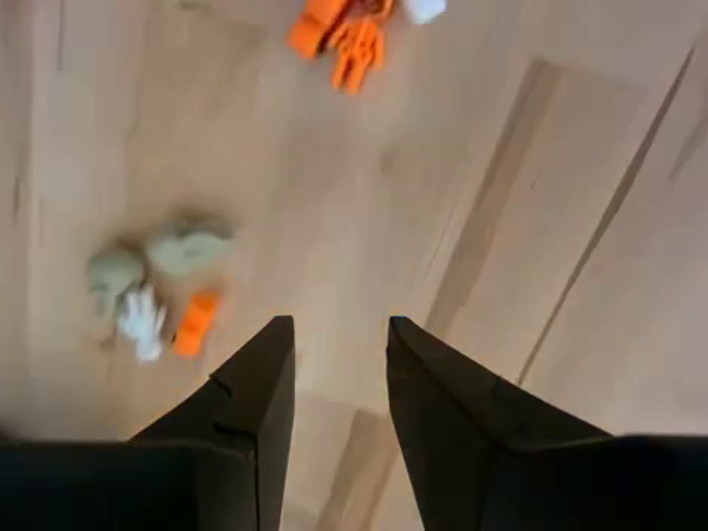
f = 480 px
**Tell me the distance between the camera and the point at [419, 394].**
The photo places the point at [419, 394] at a depth of 85 mm.

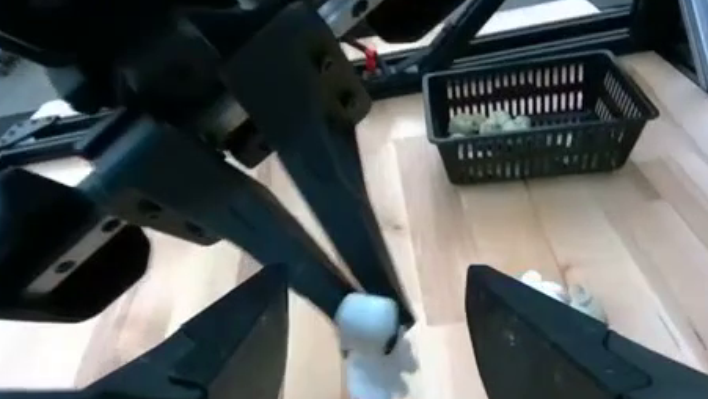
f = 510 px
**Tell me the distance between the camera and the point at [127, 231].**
The photo places the point at [127, 231] at a depth of 175 mm.

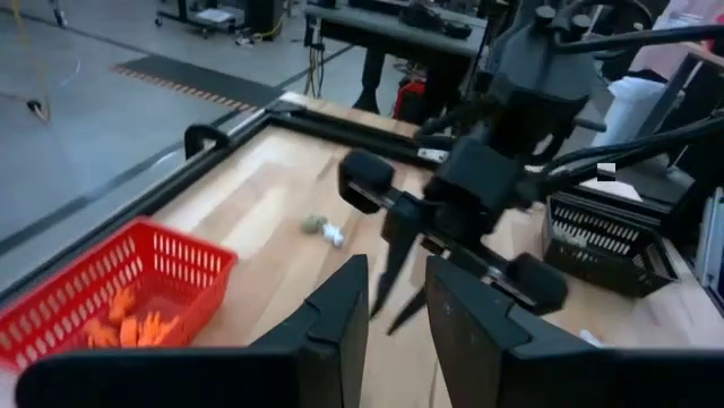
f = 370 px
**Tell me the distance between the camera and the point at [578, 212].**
The photo places the point at [578, 212] at a depth of 540 mm.

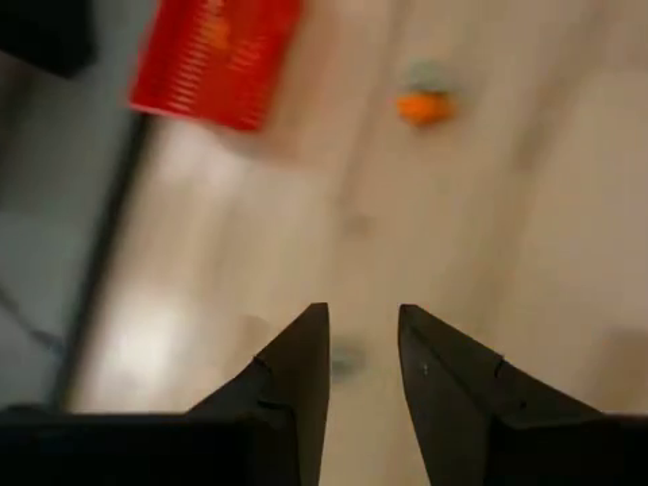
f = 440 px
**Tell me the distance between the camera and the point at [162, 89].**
The photo places the point at [162, 89] at a depth of 376 mm.

